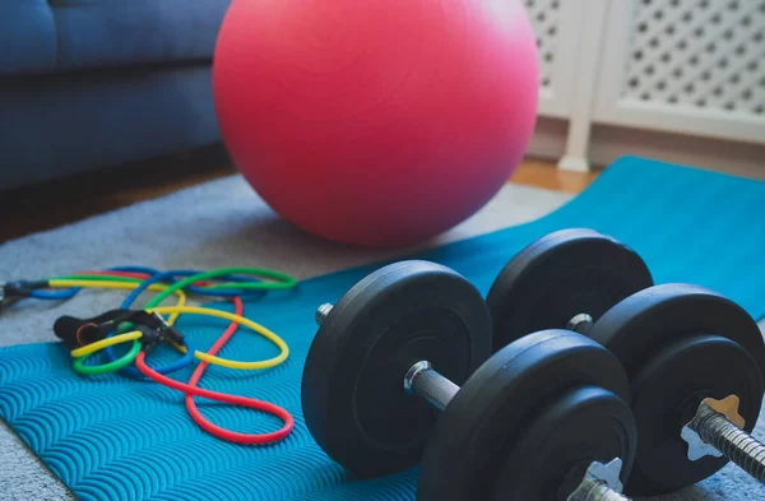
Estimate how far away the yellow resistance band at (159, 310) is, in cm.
110.2
